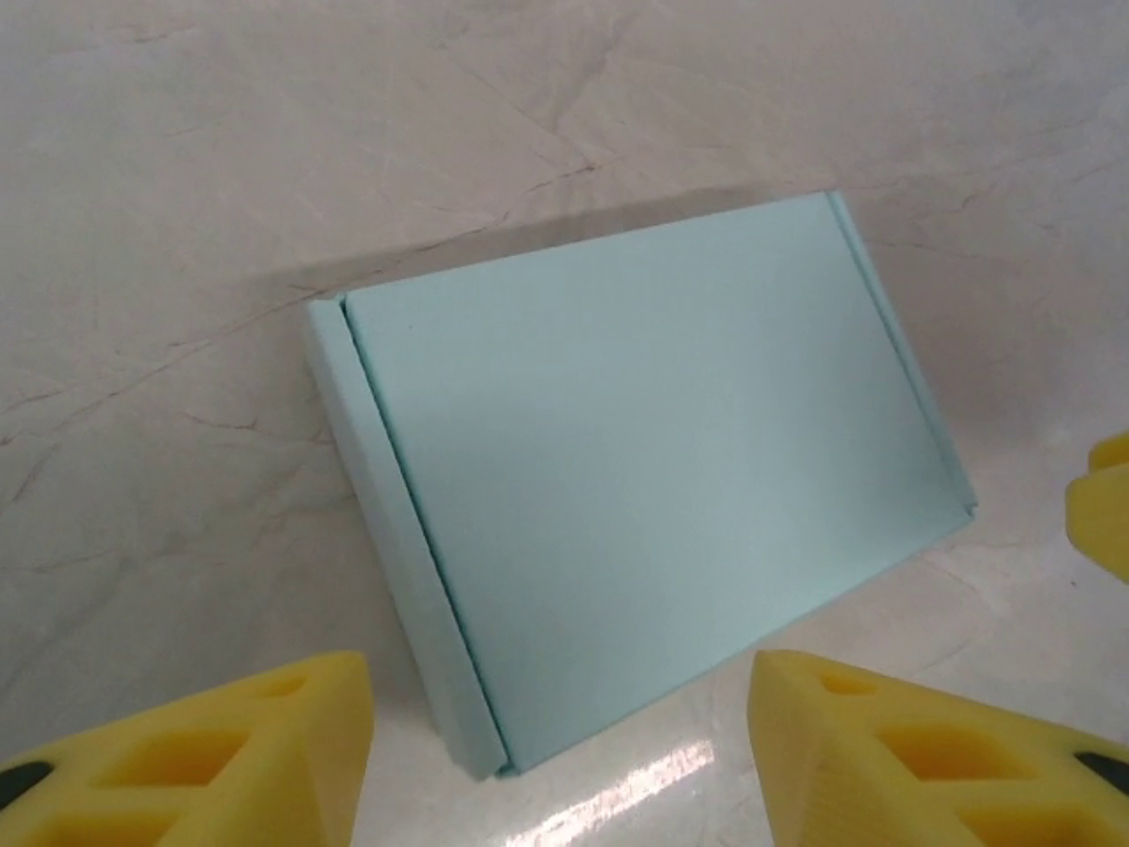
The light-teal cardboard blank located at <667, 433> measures 9.9 centimeters across.
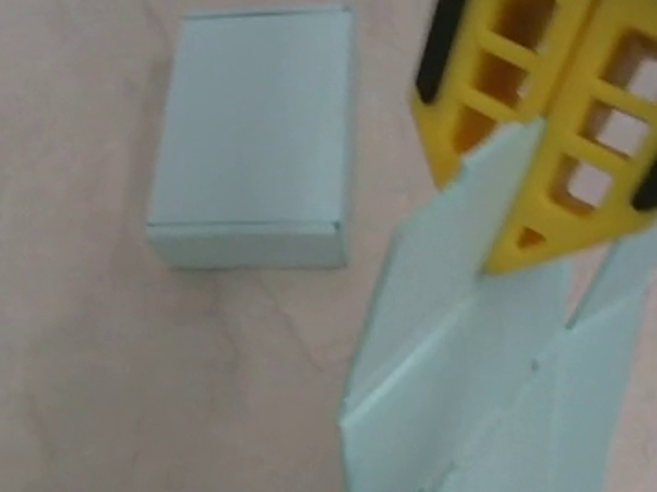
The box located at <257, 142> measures 10.4 centimeters across.
